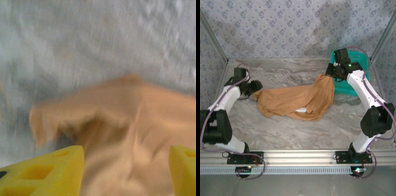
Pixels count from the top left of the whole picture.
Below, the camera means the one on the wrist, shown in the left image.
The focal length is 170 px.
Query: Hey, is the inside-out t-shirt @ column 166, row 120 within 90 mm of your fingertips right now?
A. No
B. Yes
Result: A
